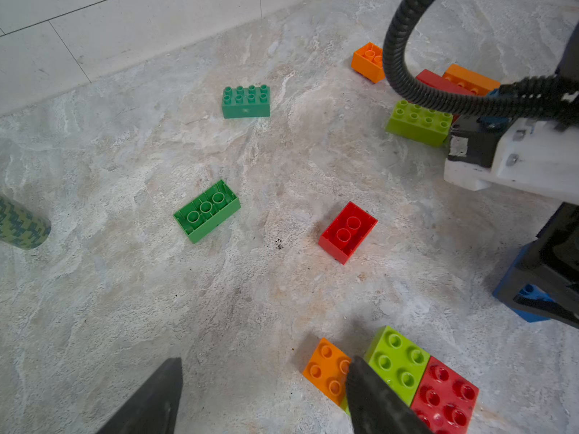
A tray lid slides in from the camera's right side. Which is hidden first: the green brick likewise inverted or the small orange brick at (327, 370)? the small orange brick
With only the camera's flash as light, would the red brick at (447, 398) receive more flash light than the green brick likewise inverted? yes
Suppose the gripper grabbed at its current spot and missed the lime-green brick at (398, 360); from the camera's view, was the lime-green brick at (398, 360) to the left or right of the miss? right
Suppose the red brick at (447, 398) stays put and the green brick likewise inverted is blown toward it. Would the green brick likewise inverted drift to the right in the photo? yes
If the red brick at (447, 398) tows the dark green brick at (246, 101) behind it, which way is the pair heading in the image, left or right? right
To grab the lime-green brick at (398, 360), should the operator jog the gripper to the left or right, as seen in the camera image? right
